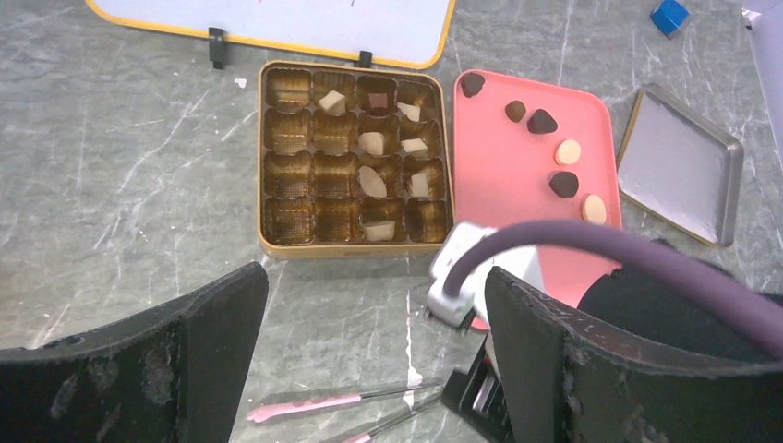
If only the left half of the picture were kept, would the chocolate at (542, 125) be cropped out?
yes
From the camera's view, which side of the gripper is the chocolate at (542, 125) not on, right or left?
left
